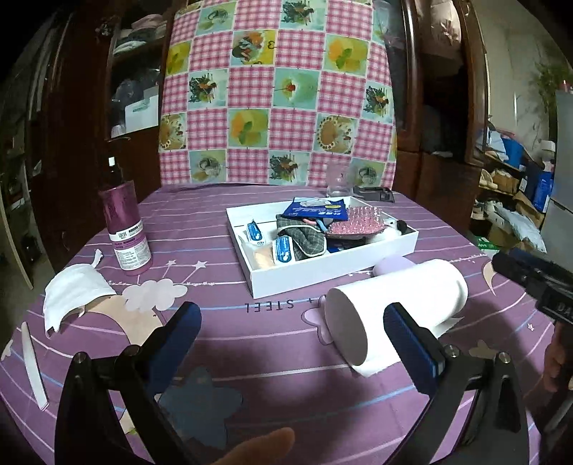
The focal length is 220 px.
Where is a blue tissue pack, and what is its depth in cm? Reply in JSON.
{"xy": [305, 209], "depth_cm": 34.8}
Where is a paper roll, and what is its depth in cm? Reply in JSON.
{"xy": [430, 289], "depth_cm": 16.4}
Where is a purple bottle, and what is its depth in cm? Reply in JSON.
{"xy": [124, 221], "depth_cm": 22.6}
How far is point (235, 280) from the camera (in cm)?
26.5
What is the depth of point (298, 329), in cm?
20.0
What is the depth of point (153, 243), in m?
0.338
